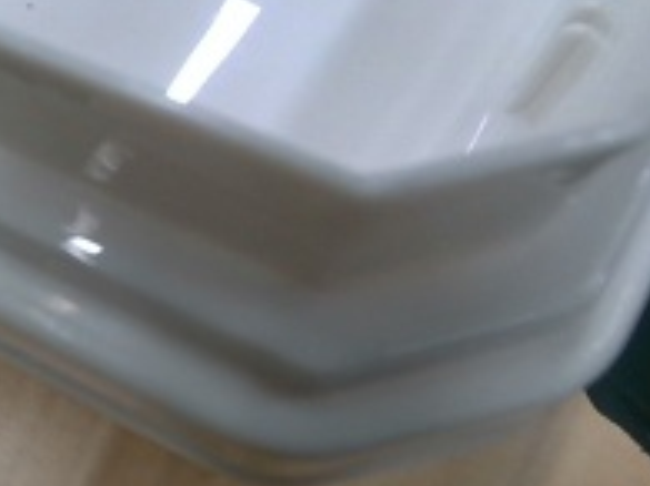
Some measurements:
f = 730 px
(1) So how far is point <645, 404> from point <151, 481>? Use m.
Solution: I'd say 0.111 m.
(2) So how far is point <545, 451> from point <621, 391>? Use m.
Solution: I'd say 0.099 m.
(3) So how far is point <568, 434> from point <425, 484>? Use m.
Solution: I'd say 0.038 m.
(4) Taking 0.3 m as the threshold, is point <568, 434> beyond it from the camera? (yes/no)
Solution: no
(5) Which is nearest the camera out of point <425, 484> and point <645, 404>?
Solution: Point <645, 404>, I think.
